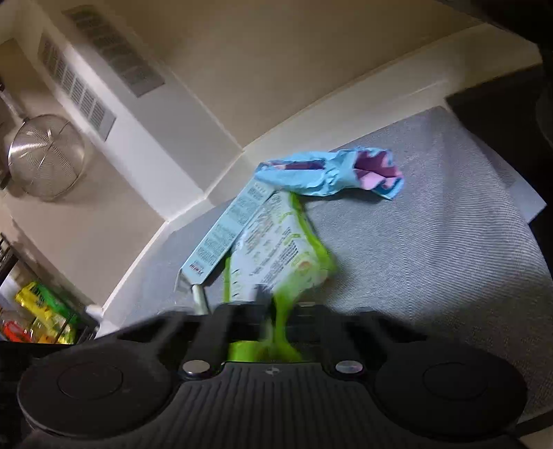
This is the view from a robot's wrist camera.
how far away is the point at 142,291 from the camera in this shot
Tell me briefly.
Around 388 millimetres.
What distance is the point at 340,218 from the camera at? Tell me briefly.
Around 205 millimetres.
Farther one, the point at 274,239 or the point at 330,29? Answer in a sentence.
The farther one is the point at 330,29.
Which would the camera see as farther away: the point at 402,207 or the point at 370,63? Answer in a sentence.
The point at 370,63 is more distant.
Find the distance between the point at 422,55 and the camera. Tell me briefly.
Maybe 265 millimetres.
